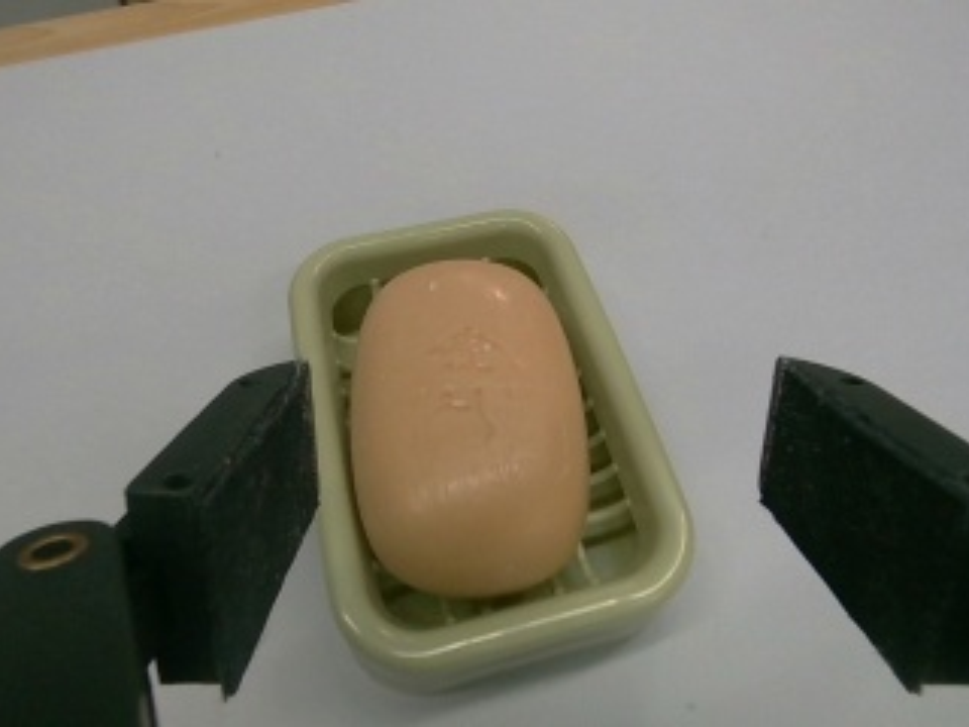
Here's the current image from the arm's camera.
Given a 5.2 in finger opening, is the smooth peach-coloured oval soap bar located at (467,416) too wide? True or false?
false
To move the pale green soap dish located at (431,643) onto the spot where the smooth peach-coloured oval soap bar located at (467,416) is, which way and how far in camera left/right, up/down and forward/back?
right by 0.3 in, up by 1.9 in, forward by 0.5 in
